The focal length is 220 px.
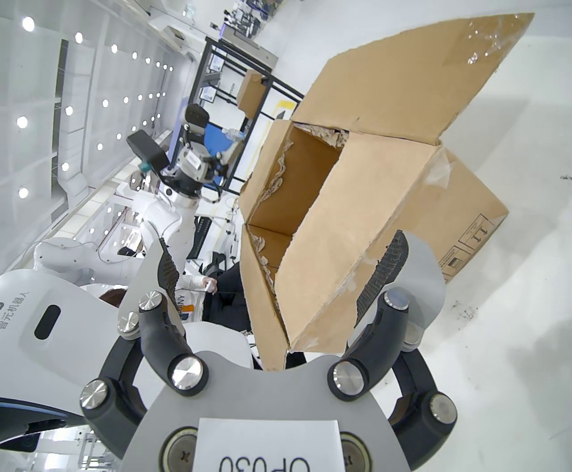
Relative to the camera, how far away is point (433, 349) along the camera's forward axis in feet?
0.76

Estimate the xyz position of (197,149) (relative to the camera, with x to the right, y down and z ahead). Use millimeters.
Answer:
(-143, -160, 416)

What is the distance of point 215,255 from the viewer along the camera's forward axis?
11.077ft

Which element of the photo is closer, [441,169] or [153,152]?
[441,169]

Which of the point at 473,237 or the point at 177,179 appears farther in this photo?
the point at 177,179

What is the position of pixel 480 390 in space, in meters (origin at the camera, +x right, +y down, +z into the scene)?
(0.204, 0.153, 0.182)

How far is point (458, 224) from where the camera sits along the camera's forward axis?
0.607ft

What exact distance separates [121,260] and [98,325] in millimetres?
261

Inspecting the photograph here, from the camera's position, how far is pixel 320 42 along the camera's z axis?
237.2cm

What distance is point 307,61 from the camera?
2.56 meters

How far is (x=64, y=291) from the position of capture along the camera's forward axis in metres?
0.44

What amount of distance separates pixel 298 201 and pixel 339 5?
3050 millimetres

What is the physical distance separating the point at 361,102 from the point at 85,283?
78.3 centimetres

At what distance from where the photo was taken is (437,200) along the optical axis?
16.6 cm

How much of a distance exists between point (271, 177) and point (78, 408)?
53.6cm

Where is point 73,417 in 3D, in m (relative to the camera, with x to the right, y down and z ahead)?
(-0.346, 0.327, 0.349)

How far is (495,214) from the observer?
7.43 inches

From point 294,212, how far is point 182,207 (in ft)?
0.79

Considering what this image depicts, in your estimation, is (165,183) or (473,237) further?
(165,183)

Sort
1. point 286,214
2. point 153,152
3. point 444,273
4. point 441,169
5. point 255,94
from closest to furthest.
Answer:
1. point 441,169
2. point 444,273
3. point 153,152
4. point 286,214
5. point 255,94

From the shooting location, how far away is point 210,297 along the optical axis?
4.670 feet

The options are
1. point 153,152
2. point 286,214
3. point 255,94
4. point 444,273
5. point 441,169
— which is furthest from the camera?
point 255,94

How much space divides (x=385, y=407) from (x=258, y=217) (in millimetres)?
380
